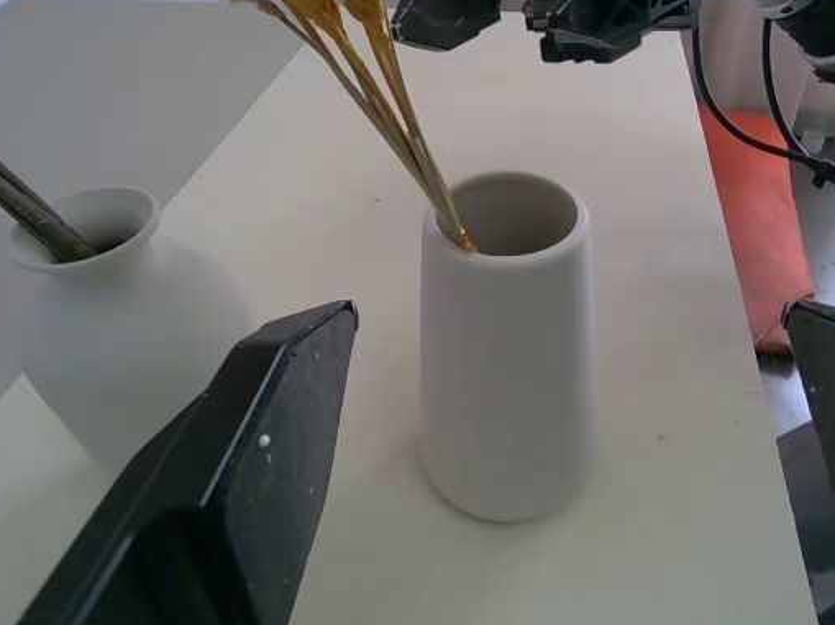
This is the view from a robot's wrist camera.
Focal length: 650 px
How wide should I open the fingers to get around the cone vase located at 507,358? 0.064 m
How far back from the lens is the cone vase located at 507,358? 0.222 m
